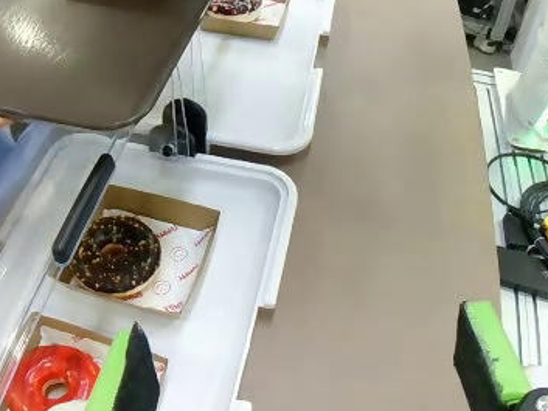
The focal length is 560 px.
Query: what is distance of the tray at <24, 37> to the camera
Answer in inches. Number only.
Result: 19.0
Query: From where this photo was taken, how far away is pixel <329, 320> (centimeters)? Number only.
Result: 55.6
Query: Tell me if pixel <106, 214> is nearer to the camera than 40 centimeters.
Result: no
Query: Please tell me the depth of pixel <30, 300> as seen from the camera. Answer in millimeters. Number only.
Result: 524
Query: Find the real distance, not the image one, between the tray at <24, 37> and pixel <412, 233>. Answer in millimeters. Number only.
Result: 466
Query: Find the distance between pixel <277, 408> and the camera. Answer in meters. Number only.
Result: 0.494
